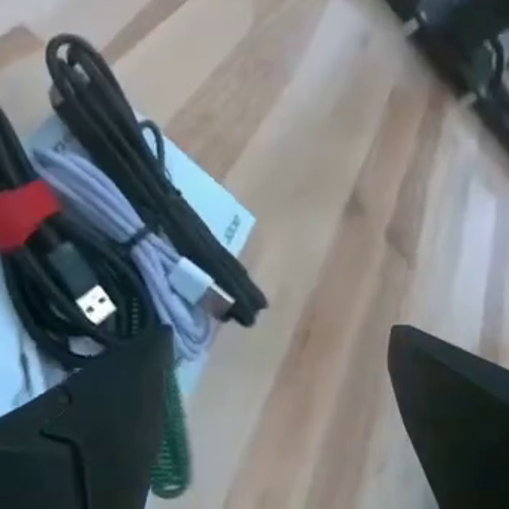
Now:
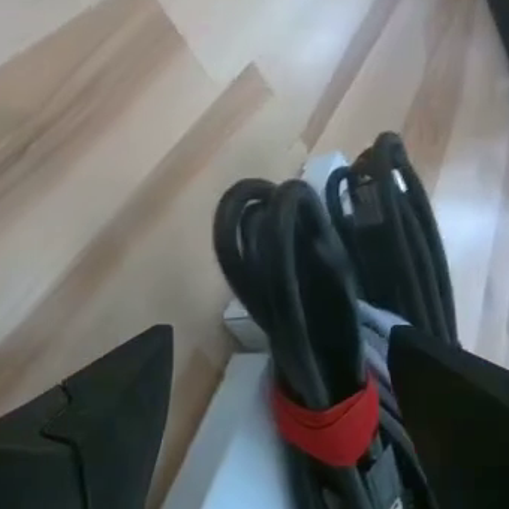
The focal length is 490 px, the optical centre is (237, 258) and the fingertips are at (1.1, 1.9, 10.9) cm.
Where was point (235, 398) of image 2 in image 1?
out of view
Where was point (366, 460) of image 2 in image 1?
[41, 247]
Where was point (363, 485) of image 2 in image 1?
[39, 265]
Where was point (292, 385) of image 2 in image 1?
out of view
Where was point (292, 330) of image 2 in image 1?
out of view
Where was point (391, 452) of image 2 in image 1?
[73, 248]
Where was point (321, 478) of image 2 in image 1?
[13, 266]
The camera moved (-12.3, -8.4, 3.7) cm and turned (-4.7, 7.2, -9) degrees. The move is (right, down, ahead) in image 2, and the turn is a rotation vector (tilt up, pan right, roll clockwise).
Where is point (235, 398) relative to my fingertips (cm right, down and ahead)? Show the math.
In image 1: out of view, so can't triangulate
Estimated depth ≈ 13.5 cm
Right of the camera = (x - centre x) * depth / focal length = (235 - 237) * 13.5 / 490 = -0.1 cm
Down from the camera = (y - centre y) * depth / focal length = (398 - 258) * 13.5 / 490 = 3.9 cm
Offset = (right, down, depth) - fingertips = (-0.1, 3.9, 13.5) - (1.1, 1.9, 10.9) = (-1.2, 2.0, 2.6) cm
Between the fingers? no
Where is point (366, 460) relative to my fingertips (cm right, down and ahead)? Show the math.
In image 1: (41, 247)
Lens distortion: small
Without the rotation = (41, 247) rotated by (4.7, -7.2, 9) degrees = (-29, 167)
Shift in x = -29 - 366 = -395 px
Pixels from centre = -29 - 237 = -266 px
Depth = (focal length * move right - pixels from centre * move ahead) / shift = (490 * (-12.3) - (-266) * 3.7) / (-395) = (-6027 - (-984.2)) / (-395) = -5042.8 / (-395) = 12.8 cm
Right of the camera = (x - centre x) * depth / focal length = (366 - 237) * 12.8 / 490 = 3.4 cm
Down from the camera = (y - centre y) * depth / focal length = (460 - 258) * 12.8 / 490 = 5.3 cm
Offset = (right, down, depth) - fingertips = (3.4, 5.3, 12.8) - (1.1, 1.9, 10.9) = (2.3, 3.4, 1.9) cm
Between the fingers? no
